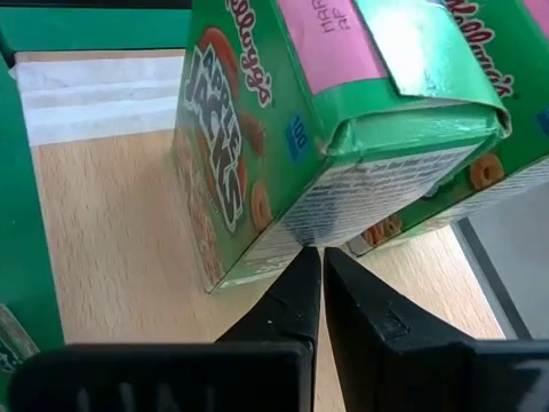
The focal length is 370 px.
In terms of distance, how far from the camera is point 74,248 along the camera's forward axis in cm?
14.8

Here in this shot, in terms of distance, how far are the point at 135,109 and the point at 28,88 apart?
45 millimetres

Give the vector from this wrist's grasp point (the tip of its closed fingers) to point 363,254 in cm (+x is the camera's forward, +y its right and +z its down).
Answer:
(7.1, 2.7, 0.6)

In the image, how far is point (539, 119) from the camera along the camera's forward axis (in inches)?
3.44

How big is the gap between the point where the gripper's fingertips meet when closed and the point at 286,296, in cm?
3.8

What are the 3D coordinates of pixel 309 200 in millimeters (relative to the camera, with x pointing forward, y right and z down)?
(66, 6, -1)

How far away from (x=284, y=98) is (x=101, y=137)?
13.3 centimetres

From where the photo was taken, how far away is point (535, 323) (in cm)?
142.8

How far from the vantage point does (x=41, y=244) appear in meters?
0.28

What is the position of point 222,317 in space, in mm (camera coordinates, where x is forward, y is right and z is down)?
(154, -21, 46)

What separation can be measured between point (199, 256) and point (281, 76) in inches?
4.40

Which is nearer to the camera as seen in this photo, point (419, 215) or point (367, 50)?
point (367, 50)

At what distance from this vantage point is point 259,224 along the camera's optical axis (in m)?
0.08

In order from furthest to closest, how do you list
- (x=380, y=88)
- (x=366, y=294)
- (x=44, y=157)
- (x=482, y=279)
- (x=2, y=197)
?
(x=482, y=279) > (x=2, y=197) > (x=44, y=157) > (x=366, y=294) > (x=380, y=88)

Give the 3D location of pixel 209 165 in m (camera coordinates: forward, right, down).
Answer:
(0.112, -0.019, -0.012)

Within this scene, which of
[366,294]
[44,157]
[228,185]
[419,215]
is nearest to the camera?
[366,294]

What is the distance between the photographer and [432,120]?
0.183ft

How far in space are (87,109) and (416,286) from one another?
18.0 cm

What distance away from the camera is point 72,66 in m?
0.18

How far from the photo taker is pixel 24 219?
0.28m

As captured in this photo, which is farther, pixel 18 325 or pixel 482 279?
pixel 482 279

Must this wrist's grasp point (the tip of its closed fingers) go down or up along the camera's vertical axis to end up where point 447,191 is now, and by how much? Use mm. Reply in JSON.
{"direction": "up", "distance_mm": 22}

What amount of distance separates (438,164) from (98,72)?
171 mm

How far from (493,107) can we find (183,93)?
0.318ft

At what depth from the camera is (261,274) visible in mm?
141

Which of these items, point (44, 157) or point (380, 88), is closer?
point (380, 88)

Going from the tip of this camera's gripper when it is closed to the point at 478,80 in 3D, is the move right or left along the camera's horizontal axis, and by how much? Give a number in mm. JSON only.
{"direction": "right", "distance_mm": 18}
